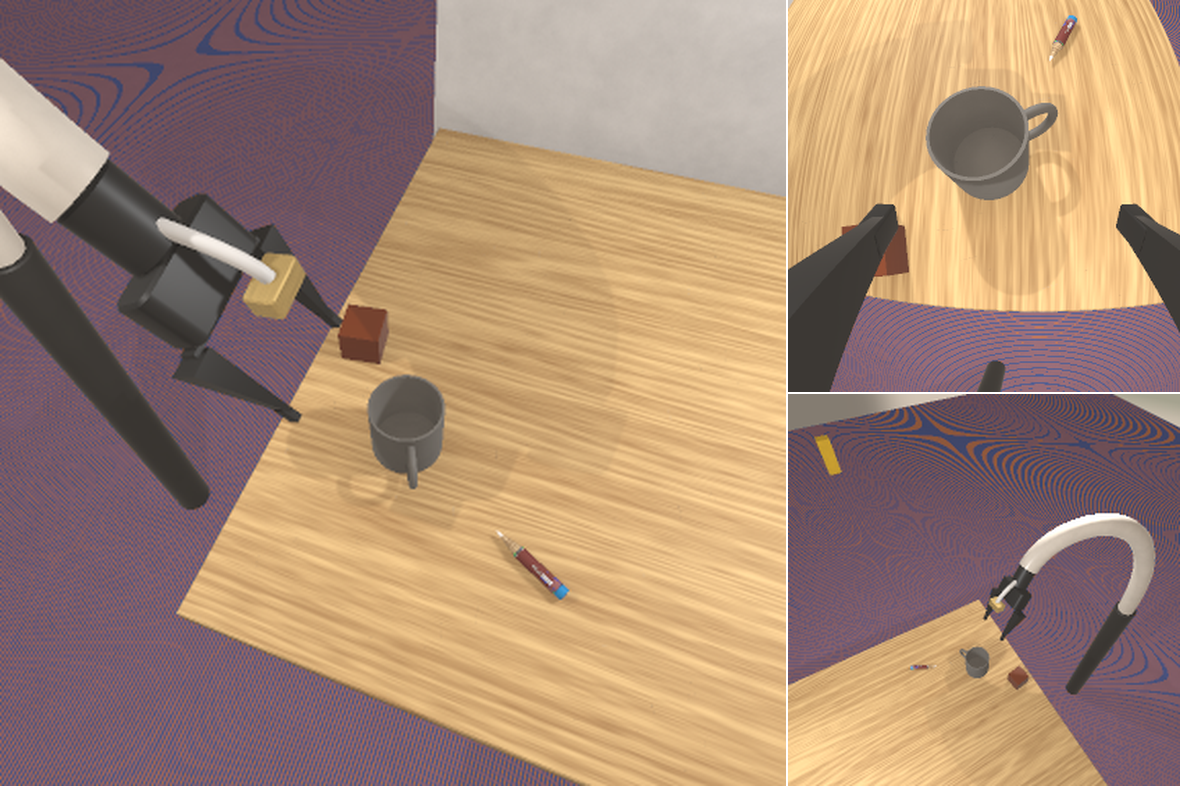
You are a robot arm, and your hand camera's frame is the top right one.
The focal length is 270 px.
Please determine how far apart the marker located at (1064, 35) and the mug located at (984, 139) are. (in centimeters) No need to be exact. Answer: Estimated: 18 cm.
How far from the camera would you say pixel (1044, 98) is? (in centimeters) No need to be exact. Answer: That's 30 cm.
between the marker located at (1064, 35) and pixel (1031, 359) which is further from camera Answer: Looks like pixel (1031, 359).
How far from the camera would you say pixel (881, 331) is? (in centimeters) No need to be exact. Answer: It's roughly 118 cm from the lens.
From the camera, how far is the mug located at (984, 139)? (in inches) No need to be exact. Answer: Around 12 in.
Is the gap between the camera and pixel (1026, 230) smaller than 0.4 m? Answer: Yes.
